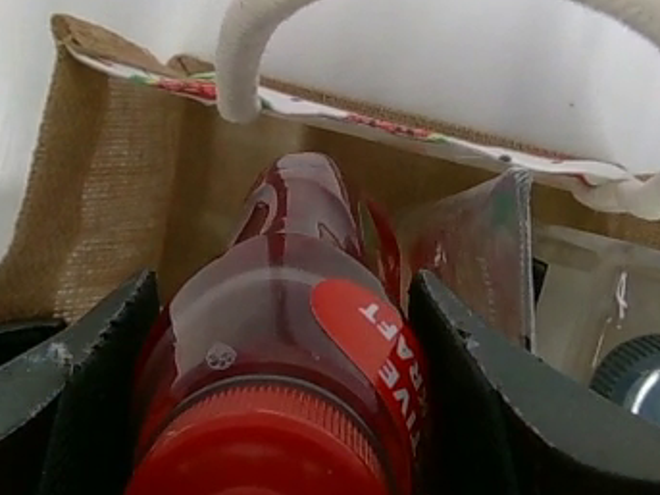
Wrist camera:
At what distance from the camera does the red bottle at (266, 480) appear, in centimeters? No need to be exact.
8 cm from the camera.
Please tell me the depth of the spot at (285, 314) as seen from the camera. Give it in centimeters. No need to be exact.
Its depth is about 10 cm.
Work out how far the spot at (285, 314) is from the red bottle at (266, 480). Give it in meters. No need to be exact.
Roughly 0.03 m.
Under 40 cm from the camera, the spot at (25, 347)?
yes
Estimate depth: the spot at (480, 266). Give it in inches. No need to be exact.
It's 8 in away.
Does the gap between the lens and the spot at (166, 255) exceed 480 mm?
no
